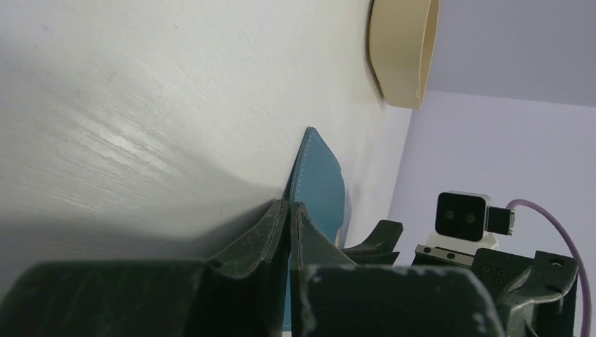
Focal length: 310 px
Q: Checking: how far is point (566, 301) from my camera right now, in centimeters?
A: 19 centimeters
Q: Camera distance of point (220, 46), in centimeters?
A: 9 centimeters
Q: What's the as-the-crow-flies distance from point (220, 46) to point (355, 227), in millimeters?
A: 320 millimeters
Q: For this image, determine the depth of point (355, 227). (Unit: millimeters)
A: 380 millimeters
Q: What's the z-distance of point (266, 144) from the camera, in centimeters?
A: 13 centimeters
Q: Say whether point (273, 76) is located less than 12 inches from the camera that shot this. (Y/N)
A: Y
